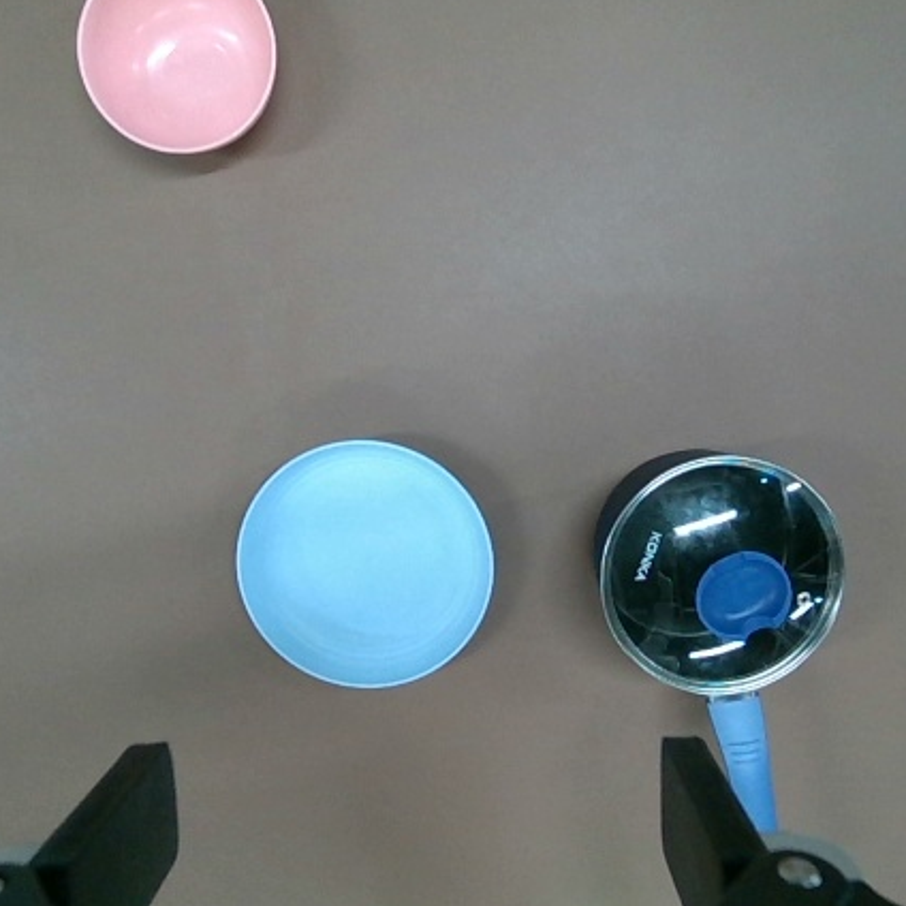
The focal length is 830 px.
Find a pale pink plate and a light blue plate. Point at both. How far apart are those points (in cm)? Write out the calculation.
Pale pink plate: at (176, 28), depth ≈ 59.1 cm
Light blue plate: at (366, 545), depth ≈ 65.9 cm
Difference across the image ≈ 40.1 cm
Depth difference = 65.9 - 59.1 = 6.8 cm
Straight-line distance = √(difference across the image² + depth difference²) = √(40.1² + 6.8²) = 40.7 cm
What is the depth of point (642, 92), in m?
0.611
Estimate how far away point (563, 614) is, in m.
0.669
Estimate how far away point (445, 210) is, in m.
0.625
